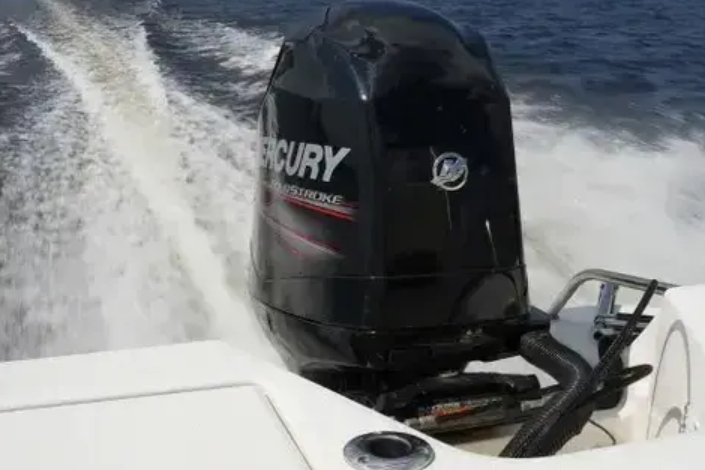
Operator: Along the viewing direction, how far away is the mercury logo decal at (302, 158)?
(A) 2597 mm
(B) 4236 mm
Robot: (A) 2597 mm
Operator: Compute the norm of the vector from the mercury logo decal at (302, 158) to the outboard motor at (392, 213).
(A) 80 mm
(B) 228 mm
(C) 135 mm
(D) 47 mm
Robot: (B) 228 mm
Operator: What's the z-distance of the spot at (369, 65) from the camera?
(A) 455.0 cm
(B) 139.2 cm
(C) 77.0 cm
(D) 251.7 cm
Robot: (D) 251.7 cm
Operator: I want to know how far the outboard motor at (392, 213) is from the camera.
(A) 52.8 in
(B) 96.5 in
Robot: (B) 96.5 in
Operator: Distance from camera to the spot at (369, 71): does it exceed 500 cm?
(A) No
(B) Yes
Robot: (A) No
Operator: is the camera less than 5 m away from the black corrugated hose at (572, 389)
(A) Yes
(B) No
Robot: (A) Yes
